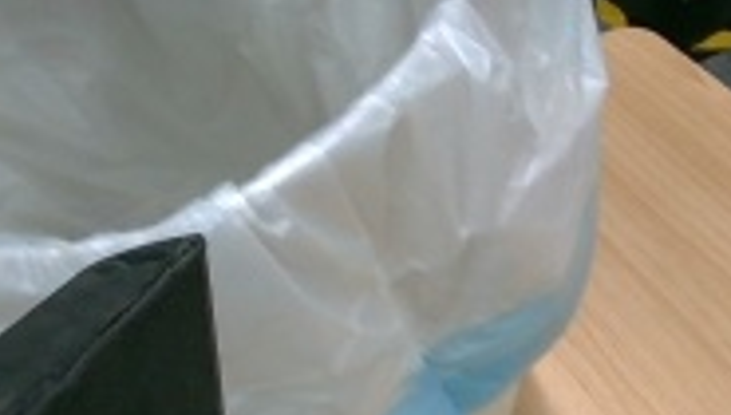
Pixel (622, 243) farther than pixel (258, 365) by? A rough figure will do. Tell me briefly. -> My estimate is 264 mm.
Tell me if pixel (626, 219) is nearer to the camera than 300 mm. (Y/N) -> N
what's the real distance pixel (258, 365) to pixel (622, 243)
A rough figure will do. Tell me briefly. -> The distance is about 306 mm.
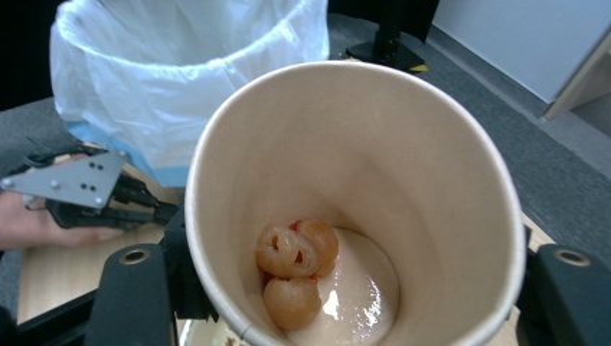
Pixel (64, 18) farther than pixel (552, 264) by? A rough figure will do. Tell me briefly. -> My estimate is 191 mm.
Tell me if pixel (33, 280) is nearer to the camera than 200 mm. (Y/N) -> N
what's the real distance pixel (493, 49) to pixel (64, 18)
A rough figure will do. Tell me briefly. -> The distance is about 1668 mm.
